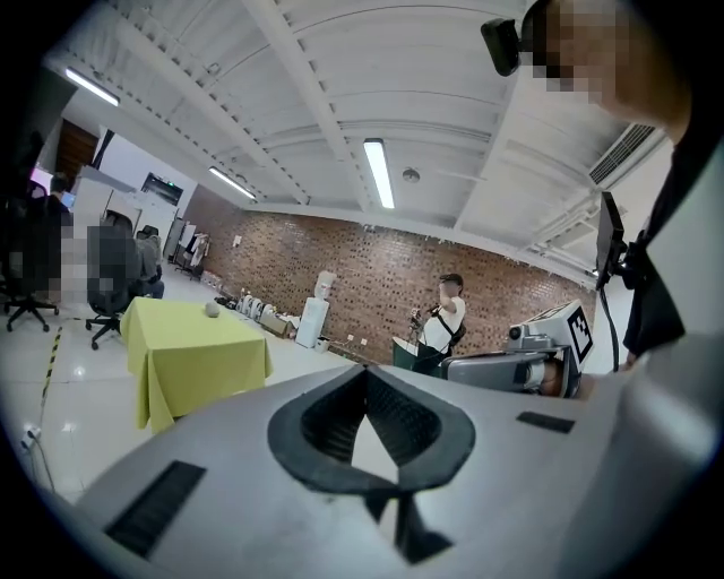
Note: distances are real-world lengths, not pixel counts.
Measure point (x=485, y=361) to point (x=375, y=345), straight line. Approximately 2.84 m
I want to know how far point (x=375, y=345) is from the camera. Approximately 2.80 m
What margin of depth does point (x=277, y=318) have over point (x=485, y=361)? Approximately 2.70 m
Between point (x=436, y=317) and point (x=462, y=256), what's closest to the camera? Point (x=436, y=317)
What's the z-distance of point (x=484, y=180) from the camera? Approximately 1.44 m
